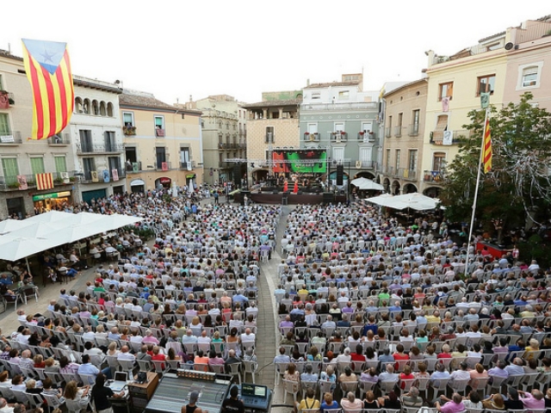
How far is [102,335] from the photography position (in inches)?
278

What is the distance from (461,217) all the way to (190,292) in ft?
39.2

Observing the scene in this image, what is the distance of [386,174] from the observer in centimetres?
3005

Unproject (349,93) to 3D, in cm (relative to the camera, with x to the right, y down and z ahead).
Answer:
(819, -1245, 3634)

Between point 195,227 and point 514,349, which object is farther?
point 195,227

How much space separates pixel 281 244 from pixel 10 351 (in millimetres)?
10882

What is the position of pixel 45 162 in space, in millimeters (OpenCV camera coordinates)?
(-16564, -3189, 23766)

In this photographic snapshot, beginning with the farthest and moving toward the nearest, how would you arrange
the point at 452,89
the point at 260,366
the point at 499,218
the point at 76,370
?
the point at 452,89
the point at 499,218
the point at 260,366
the point at 76,370

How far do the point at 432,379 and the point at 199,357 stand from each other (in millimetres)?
4256

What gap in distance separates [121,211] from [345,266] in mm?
17774

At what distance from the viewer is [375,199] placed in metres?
19.9

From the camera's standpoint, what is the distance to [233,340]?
6930 millimetres

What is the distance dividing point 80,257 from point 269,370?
428 inches

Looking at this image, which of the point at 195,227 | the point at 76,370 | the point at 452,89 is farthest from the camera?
the point at 452,89

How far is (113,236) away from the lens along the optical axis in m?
16.3

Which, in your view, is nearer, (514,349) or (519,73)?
(514,349)

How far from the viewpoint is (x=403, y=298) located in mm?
8812

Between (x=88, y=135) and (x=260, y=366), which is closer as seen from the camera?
(x=260, y=366)

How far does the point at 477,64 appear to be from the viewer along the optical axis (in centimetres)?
2023

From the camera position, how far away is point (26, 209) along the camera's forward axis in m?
22.5

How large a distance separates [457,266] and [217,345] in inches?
341

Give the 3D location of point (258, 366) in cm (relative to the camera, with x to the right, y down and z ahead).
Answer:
(-37, 353, 726)

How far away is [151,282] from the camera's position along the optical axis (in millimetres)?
10047
